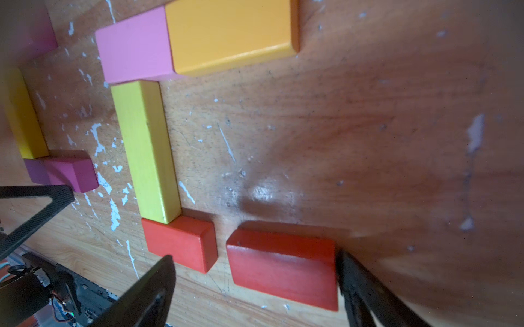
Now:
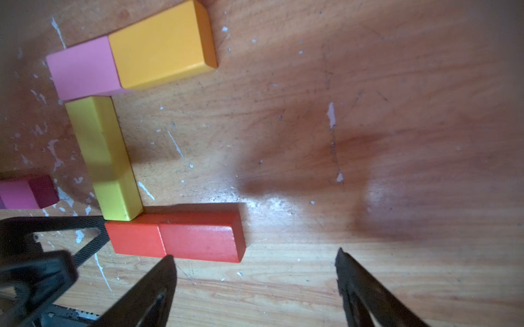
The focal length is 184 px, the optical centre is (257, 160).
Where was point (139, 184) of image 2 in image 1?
[180, 183]
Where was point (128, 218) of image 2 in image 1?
[166, 221]
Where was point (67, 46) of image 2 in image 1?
[117, 20]
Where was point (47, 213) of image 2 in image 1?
[87, 197]
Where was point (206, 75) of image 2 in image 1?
[280, 62]
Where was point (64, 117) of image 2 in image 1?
[108, 100]
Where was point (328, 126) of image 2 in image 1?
[464, 149]
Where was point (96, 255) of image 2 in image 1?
[128, 246]
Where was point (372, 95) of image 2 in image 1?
out of view
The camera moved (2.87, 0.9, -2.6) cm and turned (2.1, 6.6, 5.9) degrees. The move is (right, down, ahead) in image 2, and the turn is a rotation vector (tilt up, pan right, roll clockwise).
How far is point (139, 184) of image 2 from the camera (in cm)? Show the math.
In image 1: (180, 183)
Lens distortion: small
Corrected for the turn = (180, 183) rotated by (-2.1, -6.6, -5.9) degrees = (157, 201)
Disparity in x = 157 - 139 = 18 px
Pixels from centre = 157 - 257 = -100 px
Depth = (focal length · move right - pixels from centre · move ahead) / disparity = (184 · 2.87 - (-100) · (-2.6)) / 18 = (528.08 - 260) / 18 = 268.08 / 18 = 14.9 cm
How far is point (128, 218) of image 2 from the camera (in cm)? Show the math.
In image 1: (166, 221)
Lens distortion: small
Corrected for the turn = (166, 221) rotated by (-2.1, -6.6, -5.9) degrees = (144, 244)
Disparity in y = 244 - 218 = 26 px
Pixels from centre = 244 - 160 = 84 px
Depth = (focal length · move down - pixels from centre · move ahead) / disparity = (184 · 0.9 - 84 · (-2.6)) / 26 = (165.6 - (-218.4)) / 26 = 384 / 26 = 14.8 cm
